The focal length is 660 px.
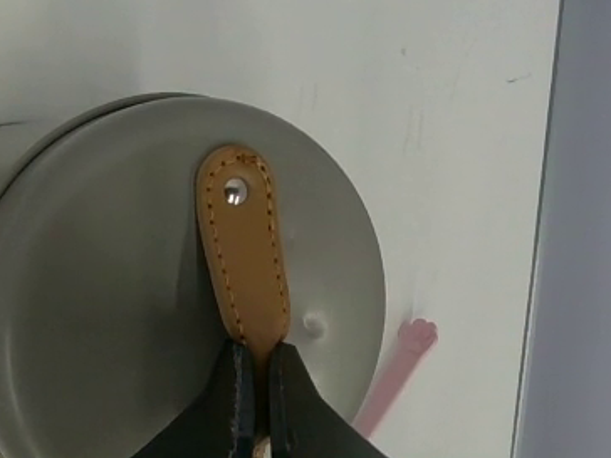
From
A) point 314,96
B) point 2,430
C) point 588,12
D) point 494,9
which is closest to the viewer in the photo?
point 2,430

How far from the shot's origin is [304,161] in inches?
6.38

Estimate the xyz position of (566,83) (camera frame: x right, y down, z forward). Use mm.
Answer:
(227, -126, 592)

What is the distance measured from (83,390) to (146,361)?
0.015 meters

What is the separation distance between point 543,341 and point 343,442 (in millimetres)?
567

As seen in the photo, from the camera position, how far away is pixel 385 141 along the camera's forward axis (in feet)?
1.362

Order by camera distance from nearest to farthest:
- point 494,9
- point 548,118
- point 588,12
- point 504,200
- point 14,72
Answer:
point 14,72 < point 494,9 < point 504,200 < point 548,118 < point 588,12

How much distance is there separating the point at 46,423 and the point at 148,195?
0.054 meters

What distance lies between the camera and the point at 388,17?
1.331ft

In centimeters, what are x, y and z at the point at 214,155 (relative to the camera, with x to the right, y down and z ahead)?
(-2.0, -1.6, 14.7)

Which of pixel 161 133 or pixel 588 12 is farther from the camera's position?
pixel 588 12

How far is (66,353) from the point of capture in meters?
0.139

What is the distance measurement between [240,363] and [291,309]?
34 millimetres

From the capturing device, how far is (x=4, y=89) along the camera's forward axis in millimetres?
275

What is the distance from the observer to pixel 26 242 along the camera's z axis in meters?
0.134

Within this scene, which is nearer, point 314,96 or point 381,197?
point 314,96

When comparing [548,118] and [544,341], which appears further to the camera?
[544,341]

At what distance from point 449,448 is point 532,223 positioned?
0.186m

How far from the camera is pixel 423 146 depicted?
437mm

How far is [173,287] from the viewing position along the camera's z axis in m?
0.148

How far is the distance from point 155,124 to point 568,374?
54.2 cm

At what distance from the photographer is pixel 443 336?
0.472 m

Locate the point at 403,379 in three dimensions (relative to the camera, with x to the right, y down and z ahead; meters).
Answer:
(0.063, 0.098, 0.426)
